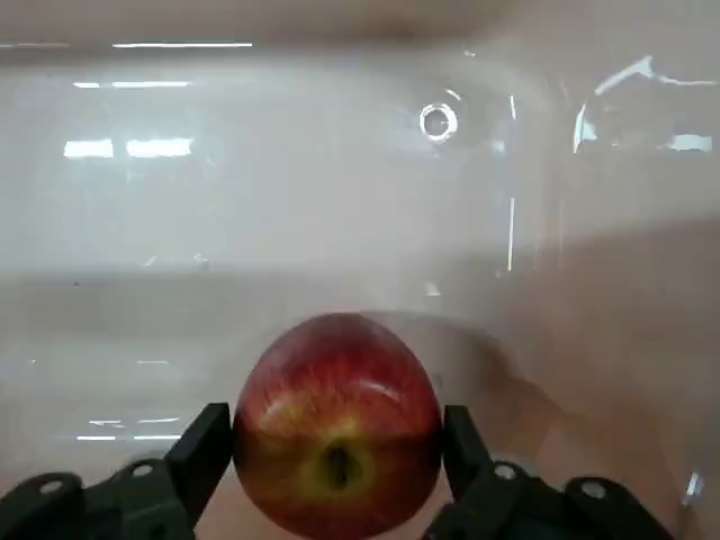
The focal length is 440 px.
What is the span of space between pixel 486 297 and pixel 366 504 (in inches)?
3.92

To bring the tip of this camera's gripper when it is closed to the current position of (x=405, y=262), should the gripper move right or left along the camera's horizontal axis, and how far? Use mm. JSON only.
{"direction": "right", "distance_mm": 27}

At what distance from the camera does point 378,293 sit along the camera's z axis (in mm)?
192

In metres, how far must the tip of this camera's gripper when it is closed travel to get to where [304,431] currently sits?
0.029

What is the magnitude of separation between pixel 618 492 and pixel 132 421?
19.5 cm

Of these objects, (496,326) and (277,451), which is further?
(496,326)

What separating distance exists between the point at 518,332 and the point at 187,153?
0.535ft

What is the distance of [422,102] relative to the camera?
180 mm

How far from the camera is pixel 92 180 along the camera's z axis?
7.29 inches

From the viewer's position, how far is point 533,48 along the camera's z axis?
175 millimetres

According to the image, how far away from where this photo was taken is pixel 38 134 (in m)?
0.182

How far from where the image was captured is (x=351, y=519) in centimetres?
13.7

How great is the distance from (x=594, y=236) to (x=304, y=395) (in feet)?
0.463

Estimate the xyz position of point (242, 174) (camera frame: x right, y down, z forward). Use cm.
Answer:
(-5.1, -4.3, 18.5)

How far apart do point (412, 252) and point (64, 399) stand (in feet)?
0.566

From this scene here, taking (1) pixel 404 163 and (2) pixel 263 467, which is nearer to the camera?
(2) pixel 263 467

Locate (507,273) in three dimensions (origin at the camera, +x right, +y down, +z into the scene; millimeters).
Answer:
(64, -1, 191)

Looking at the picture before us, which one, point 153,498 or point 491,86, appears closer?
point 153,498

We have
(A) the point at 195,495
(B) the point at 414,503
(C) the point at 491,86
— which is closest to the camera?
(A) the point at 195,495

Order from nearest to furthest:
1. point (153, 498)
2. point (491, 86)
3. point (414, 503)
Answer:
point (153, 498)
point (414, 503)
point (491, 86)

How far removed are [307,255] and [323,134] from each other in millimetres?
52

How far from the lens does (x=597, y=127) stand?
7.12 inches

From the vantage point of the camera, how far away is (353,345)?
0.142 m

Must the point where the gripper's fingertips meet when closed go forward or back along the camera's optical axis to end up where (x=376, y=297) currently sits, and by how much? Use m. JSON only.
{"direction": "forward", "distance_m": 0.036}

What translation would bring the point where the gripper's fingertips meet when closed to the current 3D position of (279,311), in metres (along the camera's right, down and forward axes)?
(-0.028, -0.035, 0.037)

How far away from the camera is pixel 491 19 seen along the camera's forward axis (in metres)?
0.169

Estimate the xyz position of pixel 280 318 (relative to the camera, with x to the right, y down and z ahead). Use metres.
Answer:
(-0.036, 0.019, 0.194)
